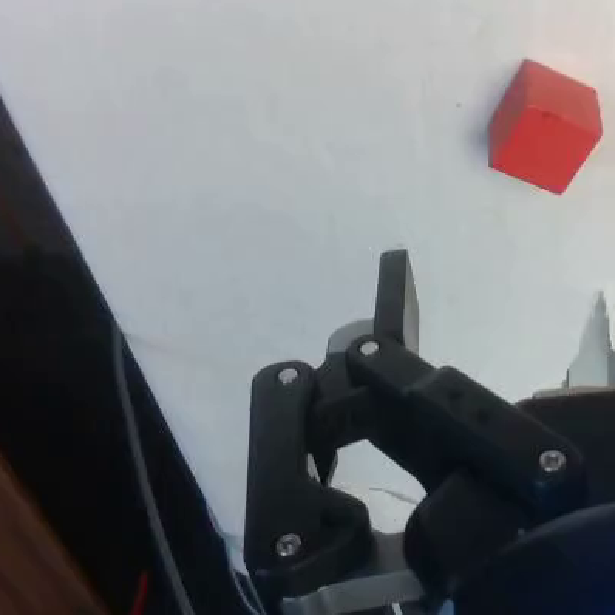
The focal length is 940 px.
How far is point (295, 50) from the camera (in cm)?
55.9
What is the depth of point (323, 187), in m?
0.63
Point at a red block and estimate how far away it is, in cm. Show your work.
Location: (544, 125)
Opposite edges: (522, 180), (568, 77)
Apparent size = √((568 − 522)² + (180 − 77)²) = 113 px
Actual size ≈ 6.6 cm
Distance from the camera = focal length × actual size / apparent size = 940 × 6.6 / 113 = 54.9 cm
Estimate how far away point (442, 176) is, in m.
0.62
